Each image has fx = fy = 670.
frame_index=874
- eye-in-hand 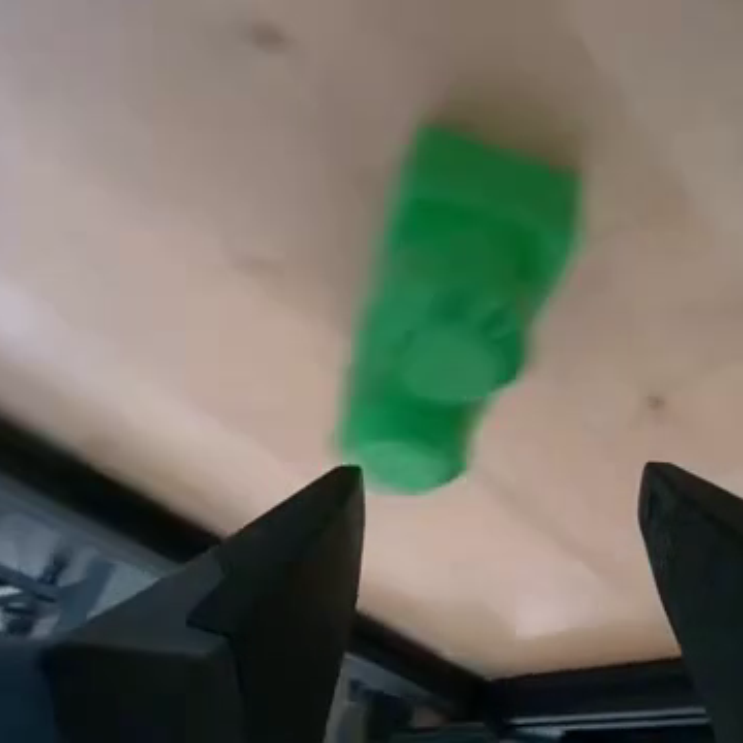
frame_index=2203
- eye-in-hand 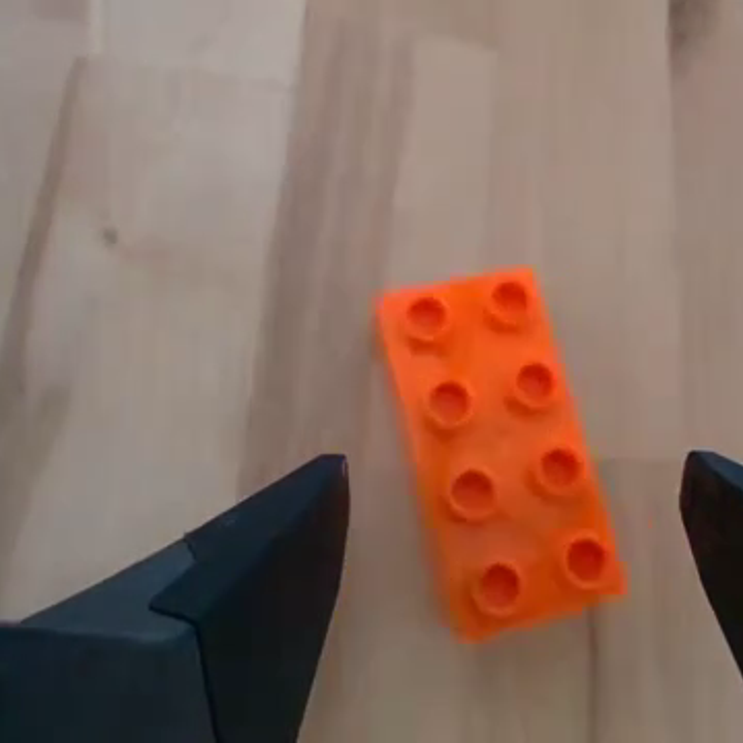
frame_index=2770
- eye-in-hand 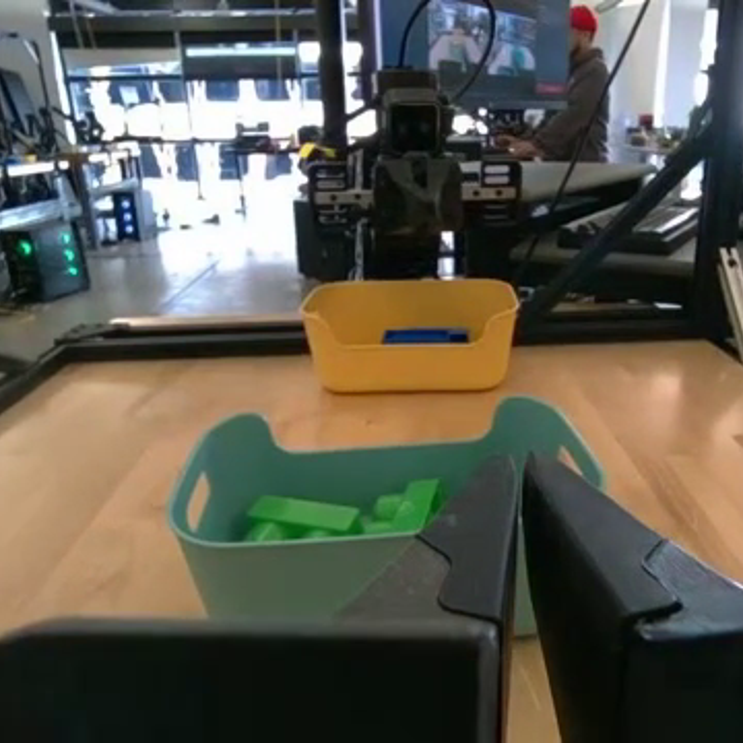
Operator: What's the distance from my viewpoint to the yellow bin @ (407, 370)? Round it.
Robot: About 62 centimeters
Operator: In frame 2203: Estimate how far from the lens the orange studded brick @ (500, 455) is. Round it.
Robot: About 11 centimeters
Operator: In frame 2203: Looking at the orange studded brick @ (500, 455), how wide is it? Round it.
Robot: About 3 centimeters
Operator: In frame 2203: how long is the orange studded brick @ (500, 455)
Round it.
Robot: About 6 centimeters
